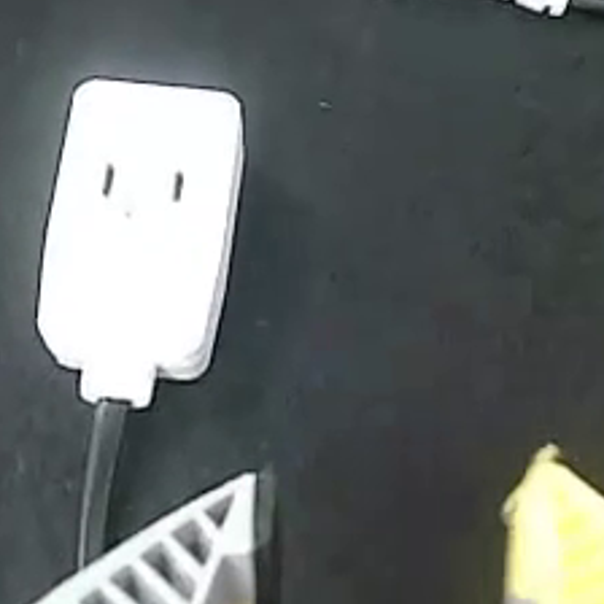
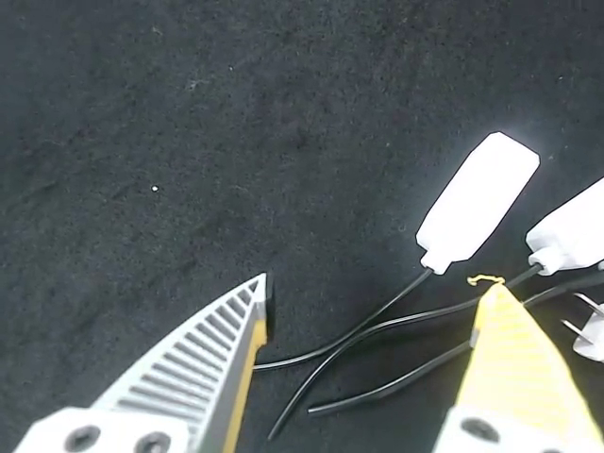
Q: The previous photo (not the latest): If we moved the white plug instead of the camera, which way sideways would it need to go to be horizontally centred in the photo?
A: right
